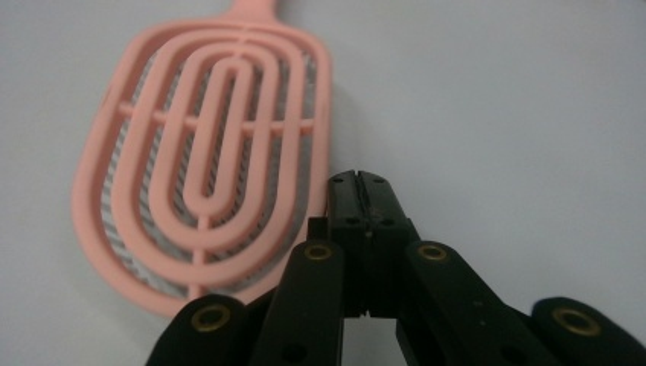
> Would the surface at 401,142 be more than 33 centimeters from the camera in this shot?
No
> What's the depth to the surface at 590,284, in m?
0.139 meters
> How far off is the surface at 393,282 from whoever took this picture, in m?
0.076 meters
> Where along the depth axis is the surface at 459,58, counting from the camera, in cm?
18.6 centimeters
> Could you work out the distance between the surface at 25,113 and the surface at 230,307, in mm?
140 millimeters
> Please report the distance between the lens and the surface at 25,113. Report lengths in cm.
13.5 centimeters
